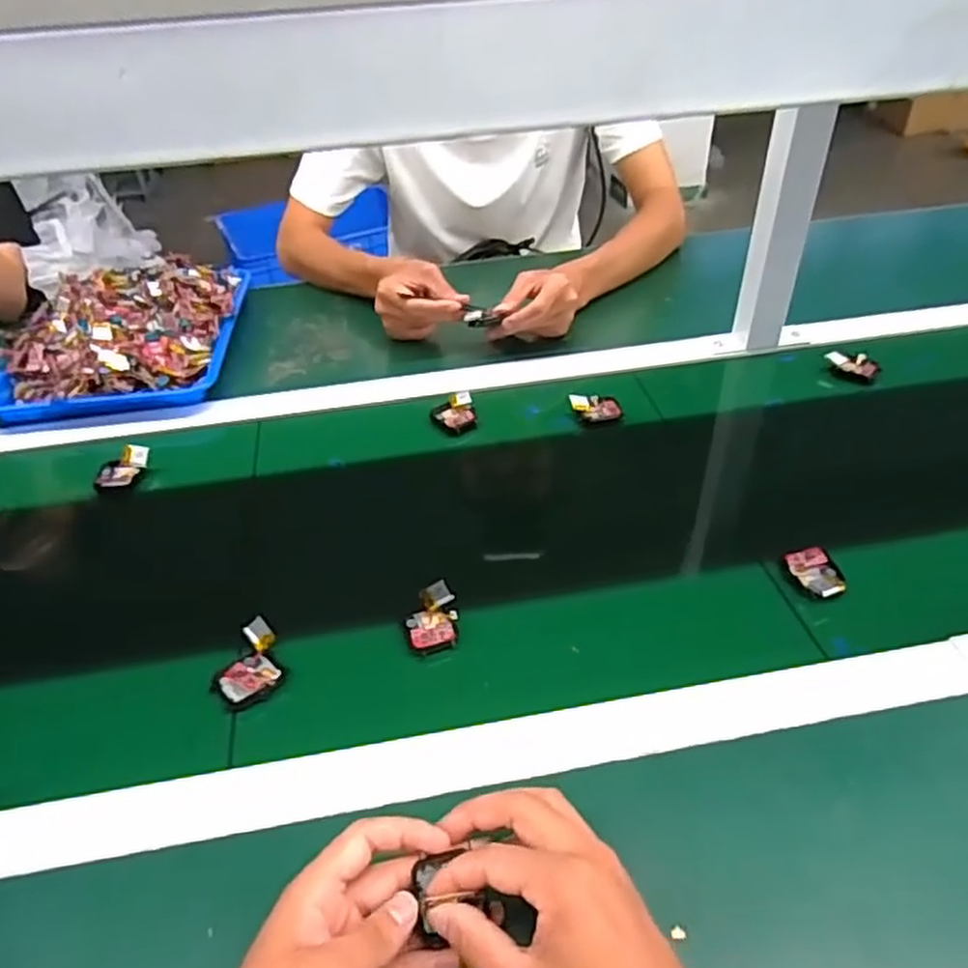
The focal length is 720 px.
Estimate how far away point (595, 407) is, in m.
0.733
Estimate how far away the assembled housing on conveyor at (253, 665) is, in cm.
51.3
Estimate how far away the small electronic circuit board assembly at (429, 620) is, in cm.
54.1
